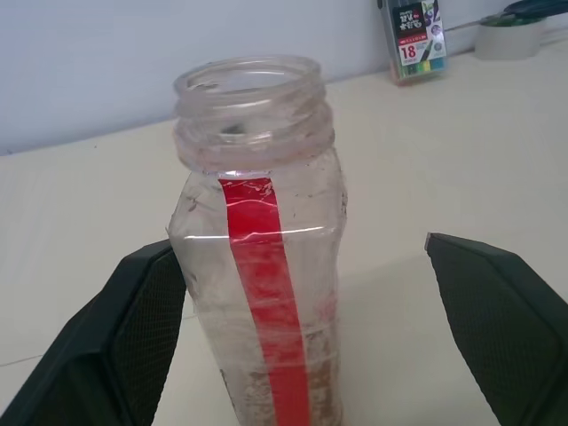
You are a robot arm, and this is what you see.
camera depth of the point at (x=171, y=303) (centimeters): 8
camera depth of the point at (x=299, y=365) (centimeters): 10
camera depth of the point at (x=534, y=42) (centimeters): 52
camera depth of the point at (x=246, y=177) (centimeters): 9
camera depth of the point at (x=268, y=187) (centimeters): 9
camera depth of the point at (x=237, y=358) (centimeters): 10
